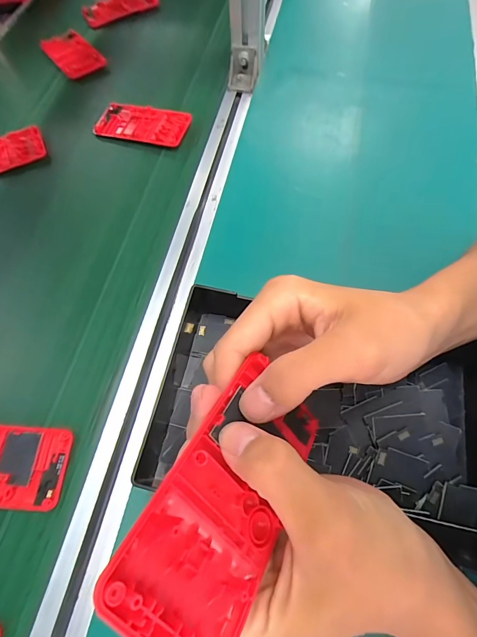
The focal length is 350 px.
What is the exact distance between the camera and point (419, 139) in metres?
0.579

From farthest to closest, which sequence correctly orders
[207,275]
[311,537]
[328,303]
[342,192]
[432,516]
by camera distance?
[207,275] → [342,192] → [432,516] → [328,303] → [311,537]

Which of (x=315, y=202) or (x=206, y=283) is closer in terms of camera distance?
(x=315, y=202)

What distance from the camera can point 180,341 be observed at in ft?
1.073

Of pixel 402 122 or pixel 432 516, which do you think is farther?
pixel 402 122

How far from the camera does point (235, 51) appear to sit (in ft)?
1.542

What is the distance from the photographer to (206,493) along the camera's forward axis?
14.3 cm

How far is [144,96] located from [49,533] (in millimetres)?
668

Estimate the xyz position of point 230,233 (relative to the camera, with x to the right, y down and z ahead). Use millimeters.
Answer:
(-17, -185, 754)

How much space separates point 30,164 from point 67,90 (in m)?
0.155

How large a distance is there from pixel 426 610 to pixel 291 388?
10.7 cm

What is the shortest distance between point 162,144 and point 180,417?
0.346 metres

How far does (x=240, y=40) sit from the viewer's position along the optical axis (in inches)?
18.29

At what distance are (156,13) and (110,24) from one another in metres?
0.081

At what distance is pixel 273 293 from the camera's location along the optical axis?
189mm

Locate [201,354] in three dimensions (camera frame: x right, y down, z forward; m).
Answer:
(-0.034, 0.033, 0.317)

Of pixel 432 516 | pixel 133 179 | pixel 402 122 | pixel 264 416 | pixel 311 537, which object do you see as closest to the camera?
pixel 311 537

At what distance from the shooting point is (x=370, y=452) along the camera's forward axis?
0.870ft

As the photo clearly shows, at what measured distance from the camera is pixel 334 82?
51.4cm

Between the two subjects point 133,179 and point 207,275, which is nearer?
point 133,179

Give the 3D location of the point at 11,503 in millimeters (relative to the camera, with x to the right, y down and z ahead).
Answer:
(-182, 149, 279)

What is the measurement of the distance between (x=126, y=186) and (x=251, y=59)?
0.245 m

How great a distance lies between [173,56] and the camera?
23.05 inches
